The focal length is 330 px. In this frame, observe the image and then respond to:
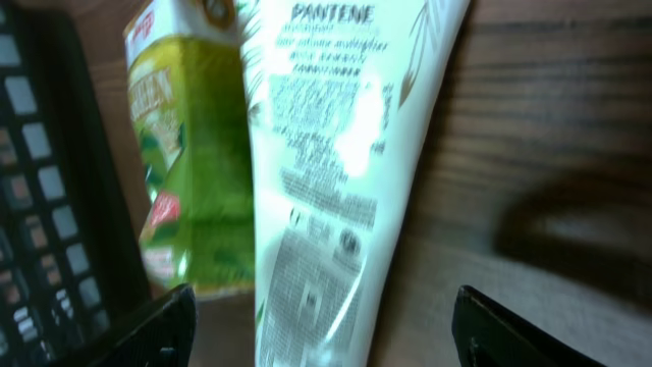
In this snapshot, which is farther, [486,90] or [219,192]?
[219,192]

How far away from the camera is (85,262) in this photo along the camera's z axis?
0.304m

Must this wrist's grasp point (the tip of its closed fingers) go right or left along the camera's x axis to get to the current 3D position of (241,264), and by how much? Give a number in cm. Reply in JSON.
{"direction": "left", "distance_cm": 3.5}

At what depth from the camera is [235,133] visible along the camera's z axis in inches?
5.41

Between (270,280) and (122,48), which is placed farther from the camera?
(122,48)

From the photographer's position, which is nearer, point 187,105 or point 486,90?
point 486,90

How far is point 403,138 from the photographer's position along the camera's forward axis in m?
0.090

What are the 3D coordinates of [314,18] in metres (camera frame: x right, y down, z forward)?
(-0.002, -0.043, 0.087)

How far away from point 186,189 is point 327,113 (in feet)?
0.231

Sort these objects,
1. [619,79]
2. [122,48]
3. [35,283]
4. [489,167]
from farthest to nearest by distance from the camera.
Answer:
[35,283] → [122,48] → [489,167] → [619,79]

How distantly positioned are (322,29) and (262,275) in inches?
3.67

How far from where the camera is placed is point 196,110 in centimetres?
12.6

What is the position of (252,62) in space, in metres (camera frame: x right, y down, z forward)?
(-0.022, -0.037, 0.103)

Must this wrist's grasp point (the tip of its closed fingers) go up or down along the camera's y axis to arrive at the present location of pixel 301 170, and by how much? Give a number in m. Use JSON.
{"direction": "up", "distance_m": 0.038}

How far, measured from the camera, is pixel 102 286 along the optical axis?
31.7cm

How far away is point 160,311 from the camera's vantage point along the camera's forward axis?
7.5cm

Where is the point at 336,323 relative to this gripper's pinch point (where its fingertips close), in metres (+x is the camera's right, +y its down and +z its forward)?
(0.005, 0.013, 0.018)

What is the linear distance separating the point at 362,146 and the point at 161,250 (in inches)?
3.79

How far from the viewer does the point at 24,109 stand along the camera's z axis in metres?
0.259

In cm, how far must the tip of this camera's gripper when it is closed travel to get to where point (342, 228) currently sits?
2.3

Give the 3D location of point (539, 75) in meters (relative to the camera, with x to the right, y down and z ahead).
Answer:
(0.058, -0.028, 0.088)

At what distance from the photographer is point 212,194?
5.28 inches

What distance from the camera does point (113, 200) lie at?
32.3 cm

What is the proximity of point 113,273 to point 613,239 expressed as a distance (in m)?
0.382

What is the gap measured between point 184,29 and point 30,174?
241 mm

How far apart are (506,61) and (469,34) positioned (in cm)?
1.4

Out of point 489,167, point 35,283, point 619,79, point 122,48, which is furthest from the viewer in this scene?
point 35,283
